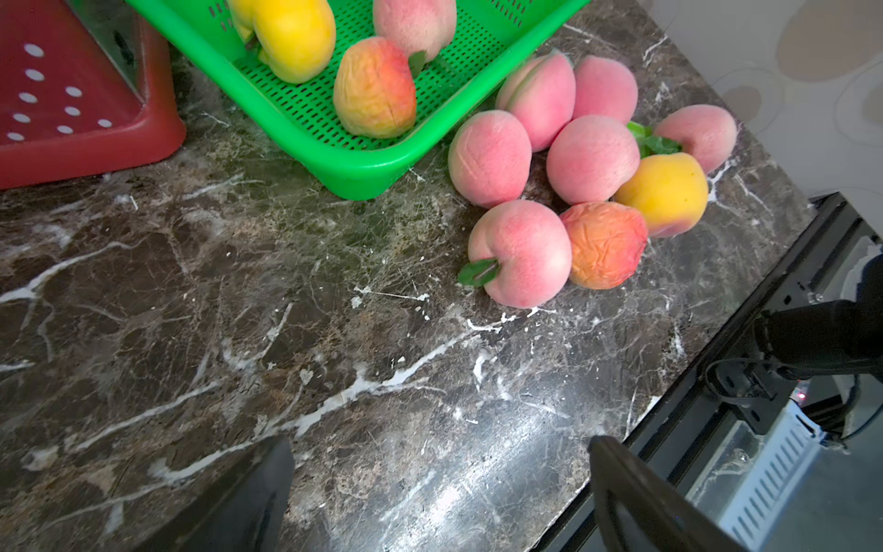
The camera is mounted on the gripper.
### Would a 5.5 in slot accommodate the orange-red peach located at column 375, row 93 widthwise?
yes

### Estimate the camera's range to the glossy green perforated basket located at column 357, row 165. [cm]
around 18.2 cm

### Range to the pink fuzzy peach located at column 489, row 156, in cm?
around 25.3 cm

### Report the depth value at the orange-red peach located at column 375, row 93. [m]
around 0.247 m

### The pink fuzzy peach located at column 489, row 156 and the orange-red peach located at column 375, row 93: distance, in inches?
around 4.0 in

